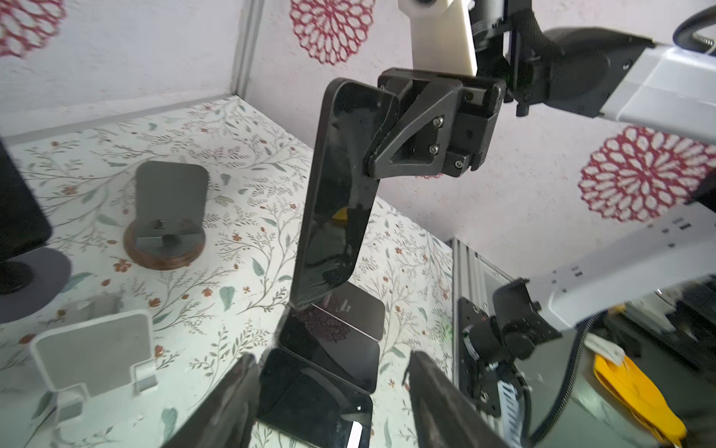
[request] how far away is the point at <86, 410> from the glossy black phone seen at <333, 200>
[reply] Approx. 27.1 cm.
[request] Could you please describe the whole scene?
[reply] A robot arm's gripper is holding a dark, phone-like slab upright above a table covered with a leafy, floral-patterned cloth. More dark rectangular slabs lie flat on the table, and several small stands are on the left. The pale walls behind are decorated with round red flower-like designs.
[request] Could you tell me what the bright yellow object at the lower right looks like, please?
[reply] A piece of yellow cloth or similar soft material
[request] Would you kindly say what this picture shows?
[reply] A robot gripper holds up a dark, flat device over a patterned tabletop with similar flat objects and some stands on it.
